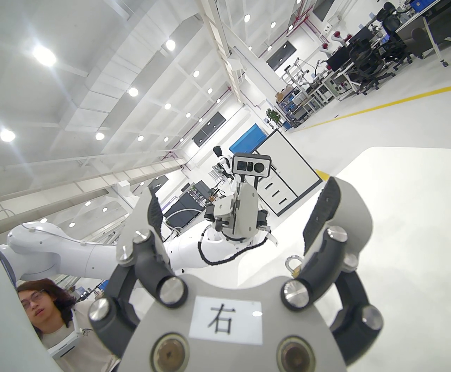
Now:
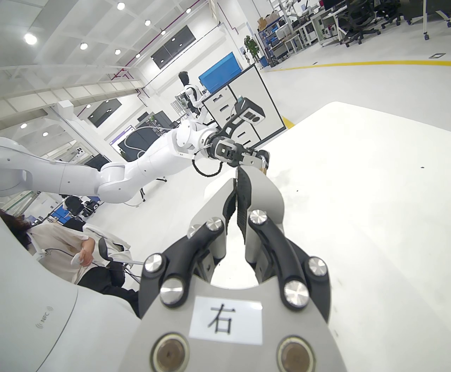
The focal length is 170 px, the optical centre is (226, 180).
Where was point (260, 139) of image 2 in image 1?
[297, 196]
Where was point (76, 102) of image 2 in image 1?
[133, 181]
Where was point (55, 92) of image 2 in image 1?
[116, 174]
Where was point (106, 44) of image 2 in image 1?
[158, 135]
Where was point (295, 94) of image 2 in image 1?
[326, 147]
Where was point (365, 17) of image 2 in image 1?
[375, 66]
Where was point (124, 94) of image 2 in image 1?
[171, 171]
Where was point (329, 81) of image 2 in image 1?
[358, 128]
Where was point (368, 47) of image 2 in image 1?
[387, 89]
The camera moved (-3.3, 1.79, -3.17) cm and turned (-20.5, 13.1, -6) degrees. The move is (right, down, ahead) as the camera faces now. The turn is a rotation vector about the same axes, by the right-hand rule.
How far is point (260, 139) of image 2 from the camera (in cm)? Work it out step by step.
In image 1: (297, 196)
Lens distortion: small
Without the rotation = (297, 196) rotated by (20.5, -13.1, 6) degrees = (257, 140)
Shift in x = 257 - 260 = -3 px, too small to triangulate
Estimated depth ≈ 222.5 cm
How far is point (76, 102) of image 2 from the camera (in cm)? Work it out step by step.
In image 1: (133, 181)
Lens distortion: too large to triangulate
Estimated depth ≈ 424.2 cm
